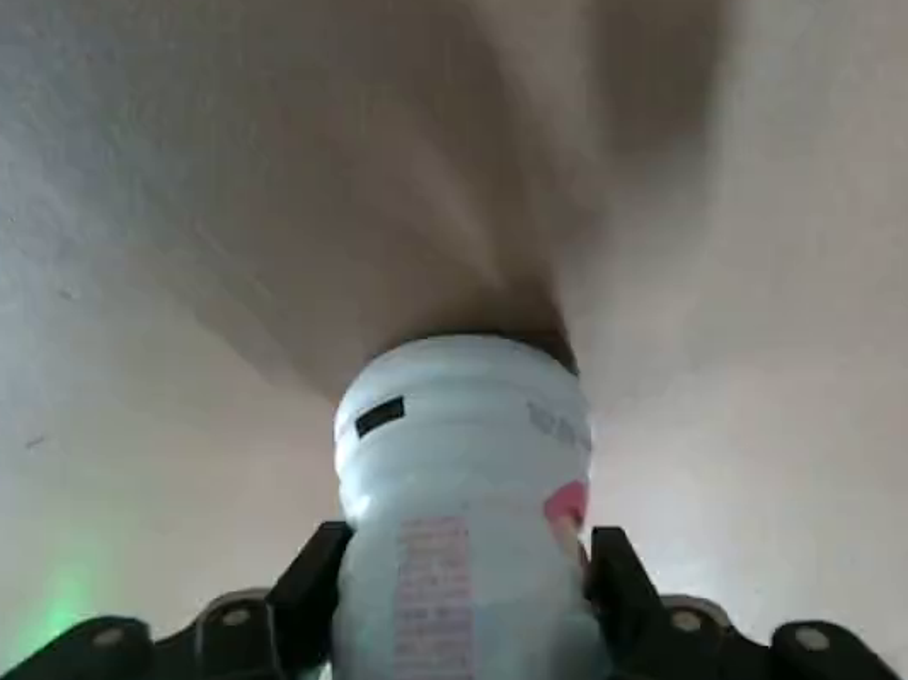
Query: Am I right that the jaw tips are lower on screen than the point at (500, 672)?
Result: no
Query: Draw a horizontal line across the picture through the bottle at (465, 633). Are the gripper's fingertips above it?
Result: yes
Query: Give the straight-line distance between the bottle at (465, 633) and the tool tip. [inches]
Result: 1.9
